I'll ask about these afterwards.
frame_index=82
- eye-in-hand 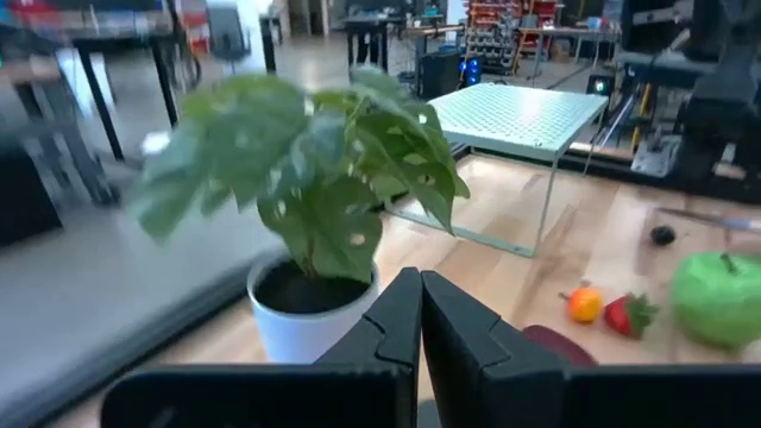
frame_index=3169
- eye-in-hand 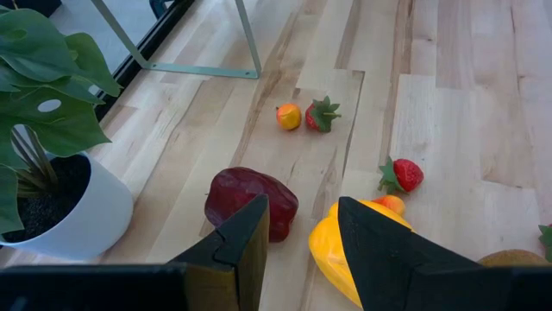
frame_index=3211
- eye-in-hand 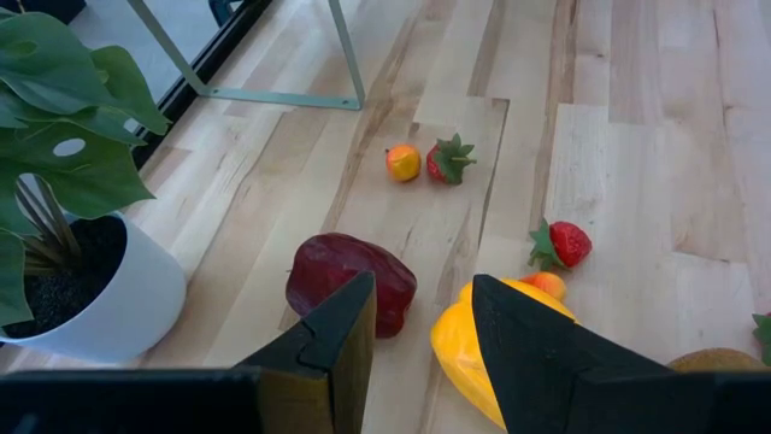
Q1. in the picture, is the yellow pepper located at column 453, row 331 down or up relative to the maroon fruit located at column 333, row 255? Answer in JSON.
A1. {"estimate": "down"}

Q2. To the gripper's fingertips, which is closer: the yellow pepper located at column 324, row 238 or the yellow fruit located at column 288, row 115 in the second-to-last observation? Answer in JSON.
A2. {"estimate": "yellow pepper"}

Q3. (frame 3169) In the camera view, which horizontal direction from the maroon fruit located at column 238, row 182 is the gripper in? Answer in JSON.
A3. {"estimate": "right"}

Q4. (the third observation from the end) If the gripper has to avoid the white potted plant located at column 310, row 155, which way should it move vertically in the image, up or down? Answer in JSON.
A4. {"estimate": "down"}

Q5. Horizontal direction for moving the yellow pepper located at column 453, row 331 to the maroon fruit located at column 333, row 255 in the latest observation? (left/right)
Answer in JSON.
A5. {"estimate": "left"}

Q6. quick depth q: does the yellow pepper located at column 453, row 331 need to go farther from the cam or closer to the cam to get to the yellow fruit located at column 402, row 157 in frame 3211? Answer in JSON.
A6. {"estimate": "farther"}

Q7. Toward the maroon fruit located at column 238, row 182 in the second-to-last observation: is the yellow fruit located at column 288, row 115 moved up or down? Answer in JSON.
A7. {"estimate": "down"}

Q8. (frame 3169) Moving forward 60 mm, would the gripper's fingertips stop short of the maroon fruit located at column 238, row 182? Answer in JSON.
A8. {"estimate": true}

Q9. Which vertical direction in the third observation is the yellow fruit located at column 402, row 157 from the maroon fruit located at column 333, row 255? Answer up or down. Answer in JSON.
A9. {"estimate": "up"}

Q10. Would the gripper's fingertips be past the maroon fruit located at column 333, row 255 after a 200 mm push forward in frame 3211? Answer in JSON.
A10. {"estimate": true}

